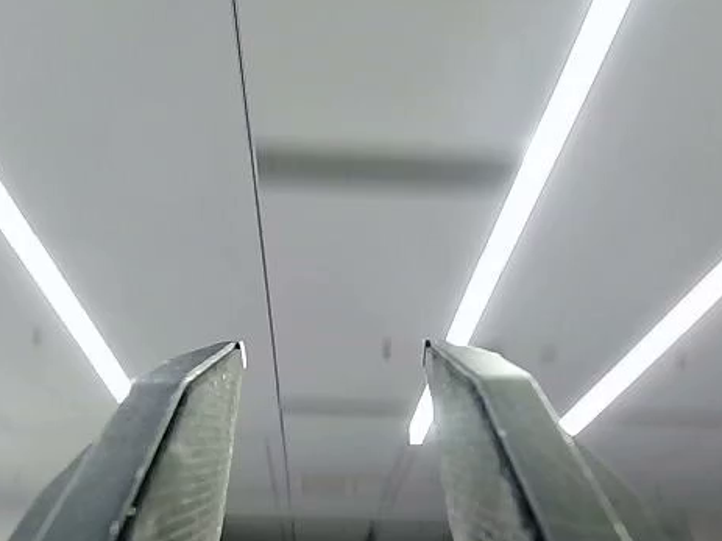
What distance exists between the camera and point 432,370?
9.0 cm

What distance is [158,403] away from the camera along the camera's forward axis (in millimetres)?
66

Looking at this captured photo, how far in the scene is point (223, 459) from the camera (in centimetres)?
8.0

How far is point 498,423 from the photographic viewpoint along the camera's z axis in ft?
0.211

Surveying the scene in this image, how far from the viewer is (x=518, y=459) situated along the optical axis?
0.059 m

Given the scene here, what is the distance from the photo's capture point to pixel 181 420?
0.215ft

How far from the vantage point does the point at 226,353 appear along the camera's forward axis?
0.281 feet

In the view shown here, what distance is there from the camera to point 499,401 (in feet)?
0.221

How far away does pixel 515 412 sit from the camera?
6.5cm
